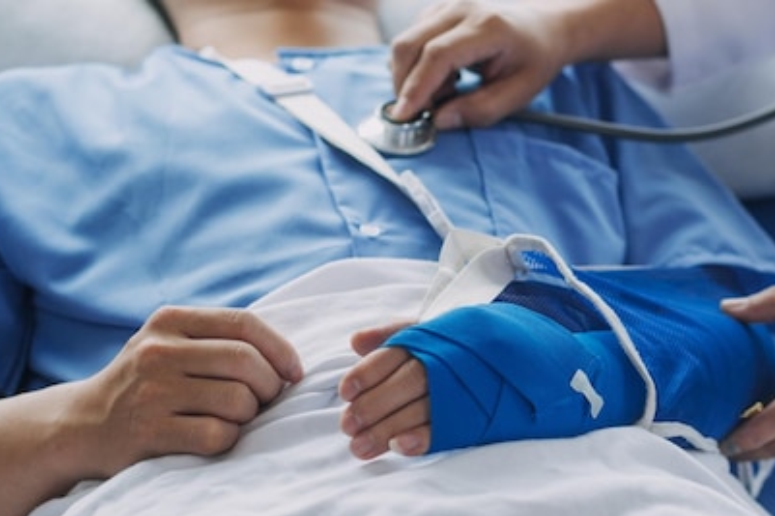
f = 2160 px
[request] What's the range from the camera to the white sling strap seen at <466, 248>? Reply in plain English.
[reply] The z-distance from the camera to the white sling strap seen at <466, 248> is 3.8 feet.
